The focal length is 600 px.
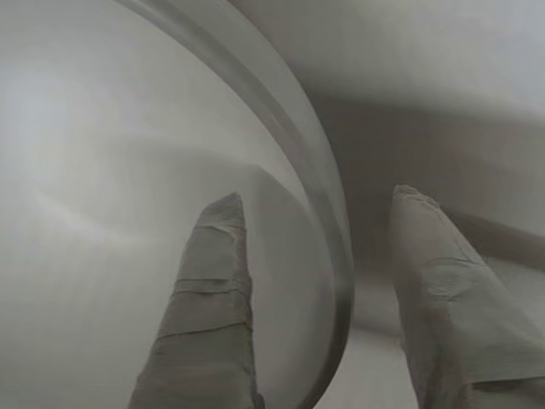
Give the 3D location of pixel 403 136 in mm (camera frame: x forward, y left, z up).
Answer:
(153, -33, 17)

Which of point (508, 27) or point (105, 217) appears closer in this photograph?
point (508, 27)

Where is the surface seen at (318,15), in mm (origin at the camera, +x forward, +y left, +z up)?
(140, -10, 43)

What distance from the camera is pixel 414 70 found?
14.3 cm

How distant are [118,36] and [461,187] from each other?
0.093 metres

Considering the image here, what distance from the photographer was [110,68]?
0.146 m

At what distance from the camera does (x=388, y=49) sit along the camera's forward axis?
0.142 m

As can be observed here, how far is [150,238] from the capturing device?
0.552 ft

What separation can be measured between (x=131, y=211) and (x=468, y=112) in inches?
3.61

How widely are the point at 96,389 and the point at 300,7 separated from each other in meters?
0.109

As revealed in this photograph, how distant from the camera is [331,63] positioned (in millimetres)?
145

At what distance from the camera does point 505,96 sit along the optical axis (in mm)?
143

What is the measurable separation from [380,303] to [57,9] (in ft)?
0.386

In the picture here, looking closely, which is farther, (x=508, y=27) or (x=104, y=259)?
(x=104, y=259)

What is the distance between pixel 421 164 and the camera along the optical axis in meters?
0.156

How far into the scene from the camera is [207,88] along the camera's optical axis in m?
0.146

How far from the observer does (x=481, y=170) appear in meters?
0.155

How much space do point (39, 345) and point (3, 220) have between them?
0.035m

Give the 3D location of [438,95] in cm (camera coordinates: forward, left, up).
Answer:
(14.6, -3.9, 2.6)

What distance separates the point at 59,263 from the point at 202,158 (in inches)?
2.00
